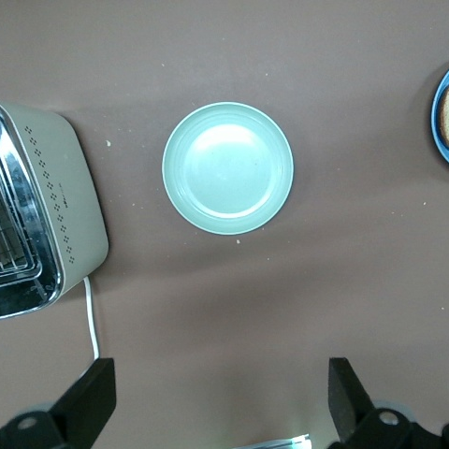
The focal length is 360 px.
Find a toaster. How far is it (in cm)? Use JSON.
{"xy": [15, 167], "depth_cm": 38.6}
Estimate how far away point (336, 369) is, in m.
0.139
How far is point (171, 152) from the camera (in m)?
0.547
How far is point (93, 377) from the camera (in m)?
0.130
